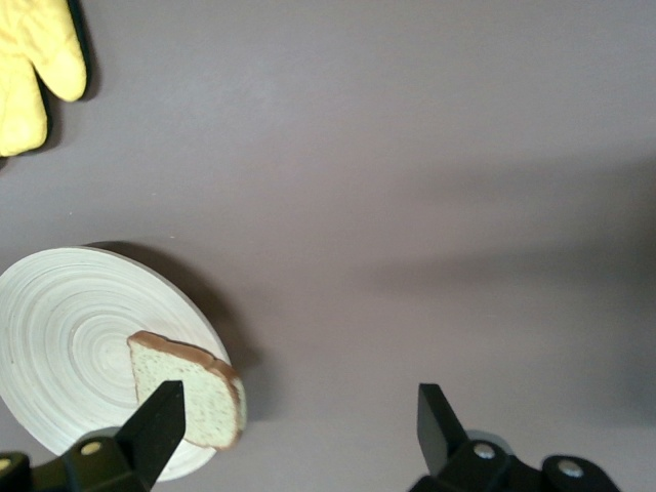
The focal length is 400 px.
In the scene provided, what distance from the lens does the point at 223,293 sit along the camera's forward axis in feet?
1.405

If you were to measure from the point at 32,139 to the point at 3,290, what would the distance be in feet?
0.545

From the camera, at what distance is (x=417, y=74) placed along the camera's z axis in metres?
0.337

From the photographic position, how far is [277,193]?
0.386m

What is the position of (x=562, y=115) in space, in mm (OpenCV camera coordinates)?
(194, -111, 330)

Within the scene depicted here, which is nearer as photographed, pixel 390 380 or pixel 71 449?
pixel 71 449

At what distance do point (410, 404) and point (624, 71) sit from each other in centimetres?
36.7

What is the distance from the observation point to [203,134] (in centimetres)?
37.9

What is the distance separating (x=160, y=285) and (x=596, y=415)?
46.4cm

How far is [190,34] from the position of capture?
1.162ft

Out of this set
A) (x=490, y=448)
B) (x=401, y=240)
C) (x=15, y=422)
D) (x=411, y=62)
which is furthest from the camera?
(x=15, y=422)

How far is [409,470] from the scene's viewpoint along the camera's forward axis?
1.516ft

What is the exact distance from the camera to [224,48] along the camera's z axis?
35.3 centimetres

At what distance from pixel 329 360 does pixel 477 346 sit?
0.509ft

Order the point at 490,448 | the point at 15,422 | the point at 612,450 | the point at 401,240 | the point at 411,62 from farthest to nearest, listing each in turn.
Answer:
the point at 15,422 → the point at 612,450 → the point at 401,240 → the point at 411,62 → the point at 490,448

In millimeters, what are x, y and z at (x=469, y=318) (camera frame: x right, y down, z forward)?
(139, 70, 395)

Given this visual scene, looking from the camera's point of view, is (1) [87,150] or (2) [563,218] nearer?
(2) [563,218]

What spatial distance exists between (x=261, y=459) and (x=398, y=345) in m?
0.236

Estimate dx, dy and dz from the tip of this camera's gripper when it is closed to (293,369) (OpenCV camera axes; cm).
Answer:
(-3.1, 7.7, 28.0)

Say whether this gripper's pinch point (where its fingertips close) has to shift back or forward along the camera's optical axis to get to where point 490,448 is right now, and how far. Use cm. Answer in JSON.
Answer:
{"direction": "back", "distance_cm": 6.1}

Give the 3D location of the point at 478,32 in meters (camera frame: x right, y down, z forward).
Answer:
(0.120, -0.176, 0.321)

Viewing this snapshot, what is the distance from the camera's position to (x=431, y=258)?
0.383 m

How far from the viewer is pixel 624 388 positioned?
1.290 feet

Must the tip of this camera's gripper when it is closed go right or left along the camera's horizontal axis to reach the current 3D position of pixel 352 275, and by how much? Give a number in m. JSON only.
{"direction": "right", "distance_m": 0.032}

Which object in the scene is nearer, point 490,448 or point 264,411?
point 490,448

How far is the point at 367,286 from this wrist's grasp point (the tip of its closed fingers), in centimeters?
24.3

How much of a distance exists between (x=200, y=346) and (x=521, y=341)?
1.079 feet
